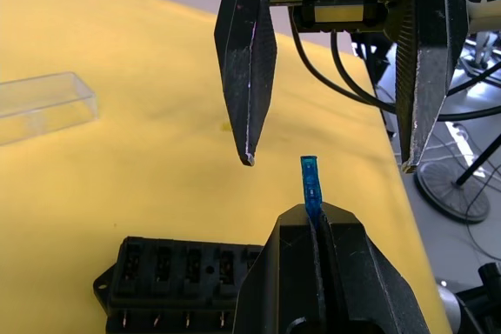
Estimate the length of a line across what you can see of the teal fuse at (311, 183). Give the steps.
Physical size ≈ 2.0 cm
Edges: (308, 156), (317, 228)
Apparent size = √((317 - 308)² + (228 - 156)²) = 73 px
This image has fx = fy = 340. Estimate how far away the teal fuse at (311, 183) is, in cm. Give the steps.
Depth = focal length × physical size / apparent size = 340 × 2.0 / 73 = 9.3 cm
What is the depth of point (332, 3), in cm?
11.6
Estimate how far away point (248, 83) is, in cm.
10.2
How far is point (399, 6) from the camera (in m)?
0.10
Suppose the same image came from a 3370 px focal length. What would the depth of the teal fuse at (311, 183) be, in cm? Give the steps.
Depth = focal length × physical size / apparent size = 3370 × 2.0 / 73 = 92.3 cm
